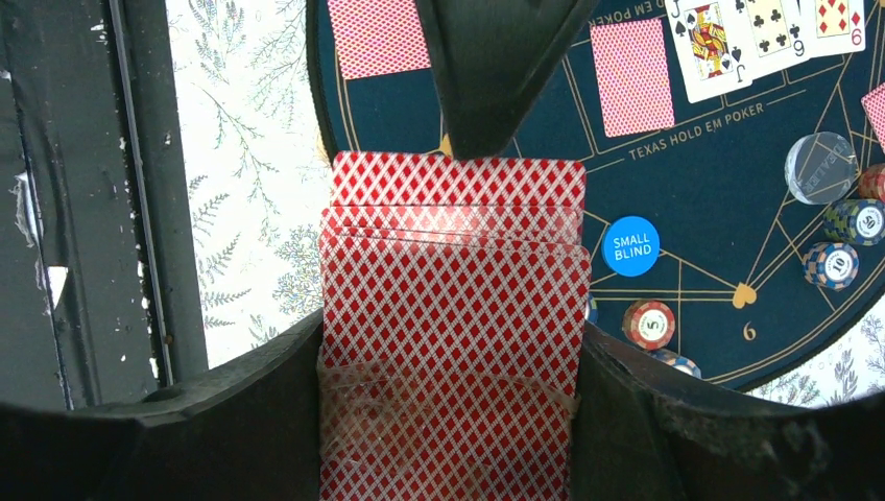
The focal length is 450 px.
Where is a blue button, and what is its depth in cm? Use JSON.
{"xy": [631, 242], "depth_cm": 37.4}
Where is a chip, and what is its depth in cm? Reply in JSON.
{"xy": [649, 320], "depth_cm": 37.2}
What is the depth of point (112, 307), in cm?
32.4
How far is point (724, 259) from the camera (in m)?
0.39
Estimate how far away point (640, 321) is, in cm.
37.1
